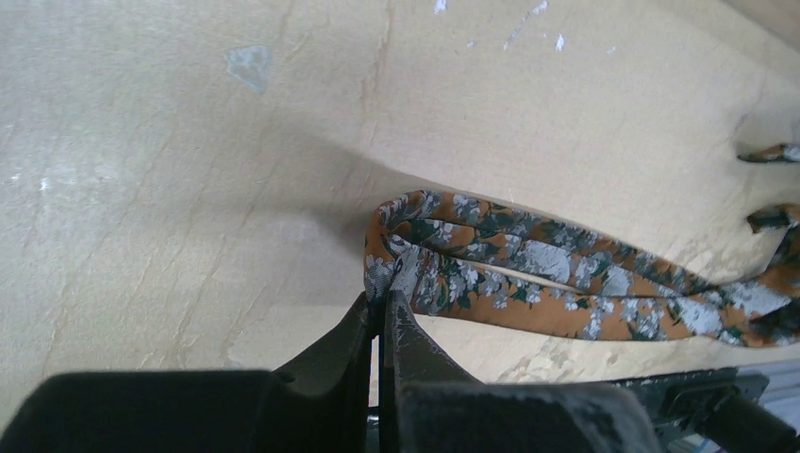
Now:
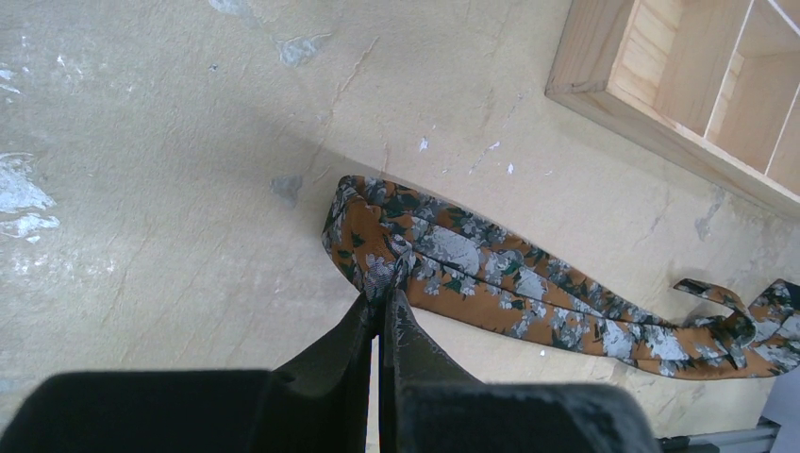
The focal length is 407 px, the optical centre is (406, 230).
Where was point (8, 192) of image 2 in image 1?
out of view
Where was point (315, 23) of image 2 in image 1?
out of view
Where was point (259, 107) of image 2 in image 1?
out of view
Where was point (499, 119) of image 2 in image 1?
out of view
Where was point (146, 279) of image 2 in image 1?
[74, 193]
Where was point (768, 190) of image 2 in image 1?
out of view
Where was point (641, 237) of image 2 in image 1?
[720, 140]
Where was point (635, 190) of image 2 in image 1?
[722, 76]
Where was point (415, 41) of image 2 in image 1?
out of view
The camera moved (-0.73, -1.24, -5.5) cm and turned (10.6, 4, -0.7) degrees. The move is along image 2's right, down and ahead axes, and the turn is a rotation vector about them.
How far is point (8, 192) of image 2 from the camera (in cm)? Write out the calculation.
In image 1: out of view, so can't triangulate
Depth by eye ≈ 16.4 cm
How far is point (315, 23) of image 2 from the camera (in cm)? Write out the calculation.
In image 1: out of view, so can't triangulate
Depth by eye ≈ 20.2 cm
